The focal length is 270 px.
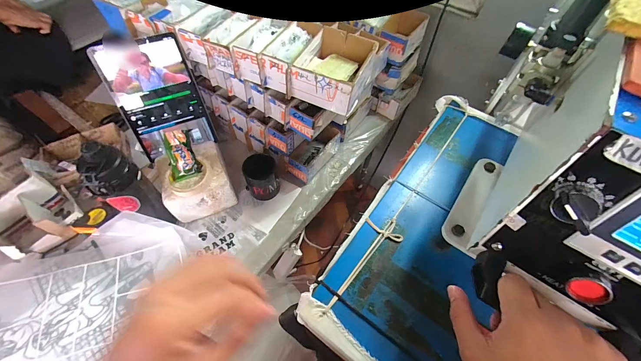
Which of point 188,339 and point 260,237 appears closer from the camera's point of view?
point 188,339

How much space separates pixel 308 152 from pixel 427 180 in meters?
0.35

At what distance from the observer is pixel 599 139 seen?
182 millimetres

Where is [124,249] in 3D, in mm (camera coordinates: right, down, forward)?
(-440, 156, 613)

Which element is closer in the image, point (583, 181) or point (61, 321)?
point (583, 181)

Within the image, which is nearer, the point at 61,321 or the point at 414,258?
the point at 414,258

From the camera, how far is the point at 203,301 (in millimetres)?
181

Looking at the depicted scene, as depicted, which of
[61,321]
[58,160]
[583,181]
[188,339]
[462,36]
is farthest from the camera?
[462,36]

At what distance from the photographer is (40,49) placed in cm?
97.3

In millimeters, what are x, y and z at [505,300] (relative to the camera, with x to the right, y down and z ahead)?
(158, 103, 234)

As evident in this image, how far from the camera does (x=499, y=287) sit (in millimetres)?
244

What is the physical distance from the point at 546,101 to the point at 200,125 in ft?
2.12

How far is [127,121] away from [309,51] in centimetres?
42.4

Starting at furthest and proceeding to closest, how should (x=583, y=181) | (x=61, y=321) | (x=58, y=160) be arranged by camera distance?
(x=58, y=160) → (x=61, y=321) → (x=583, y=181)

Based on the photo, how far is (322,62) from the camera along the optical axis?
1.923 ft

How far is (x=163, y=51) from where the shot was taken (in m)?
0.57

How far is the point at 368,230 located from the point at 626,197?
1.060 feet

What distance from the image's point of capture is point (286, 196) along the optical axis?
71.2 centimetres

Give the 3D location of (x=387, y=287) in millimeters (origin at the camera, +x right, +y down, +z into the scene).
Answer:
(106, 169, 430)

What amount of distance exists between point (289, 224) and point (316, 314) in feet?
0.96

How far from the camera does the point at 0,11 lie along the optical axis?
80.5cm

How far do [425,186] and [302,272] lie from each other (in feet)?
1.51

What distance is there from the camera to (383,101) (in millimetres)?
867
